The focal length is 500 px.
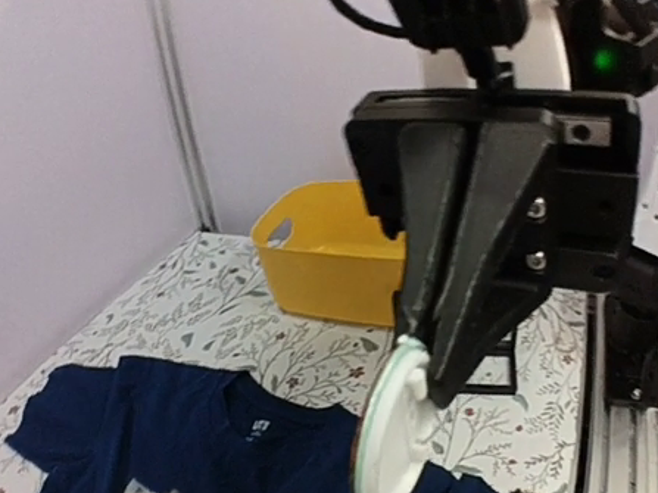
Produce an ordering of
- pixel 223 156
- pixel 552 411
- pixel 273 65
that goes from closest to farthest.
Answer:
pixel 552 411, pixel 273 65, pixel 223 156

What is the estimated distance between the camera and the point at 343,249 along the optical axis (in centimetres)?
81.0

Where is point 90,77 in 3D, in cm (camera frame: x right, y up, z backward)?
(-38.3, 27.3, -71.6)

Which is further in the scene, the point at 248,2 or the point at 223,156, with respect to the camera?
the point at 223,156

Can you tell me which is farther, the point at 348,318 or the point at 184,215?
the point at 184,215

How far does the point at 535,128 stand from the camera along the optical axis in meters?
0.132

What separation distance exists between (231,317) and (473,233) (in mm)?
614

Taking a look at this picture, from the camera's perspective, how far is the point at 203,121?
2.982ft

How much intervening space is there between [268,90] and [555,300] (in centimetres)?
56.2

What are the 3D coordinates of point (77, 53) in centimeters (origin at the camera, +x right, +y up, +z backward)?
(-39.5, 30.5, -68.4)

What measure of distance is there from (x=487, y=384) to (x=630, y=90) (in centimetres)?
38.1

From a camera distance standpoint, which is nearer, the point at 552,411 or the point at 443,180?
the point at 443,180

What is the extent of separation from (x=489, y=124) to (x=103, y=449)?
0.532 metres

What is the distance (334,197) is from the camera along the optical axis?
78.8 centimetres

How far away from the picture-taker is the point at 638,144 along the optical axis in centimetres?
13.4

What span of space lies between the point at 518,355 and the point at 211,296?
1.488ft

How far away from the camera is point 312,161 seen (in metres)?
0.849

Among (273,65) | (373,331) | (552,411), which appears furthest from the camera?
(273,65)

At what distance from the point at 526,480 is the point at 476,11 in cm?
43.0

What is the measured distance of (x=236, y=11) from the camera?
76.6 cm

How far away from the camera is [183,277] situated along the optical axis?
81.3 centimetres

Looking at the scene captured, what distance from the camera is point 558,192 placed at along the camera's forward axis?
5.89 inches

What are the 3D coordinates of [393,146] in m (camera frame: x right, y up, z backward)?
(0.021, 0.033, -0.164)
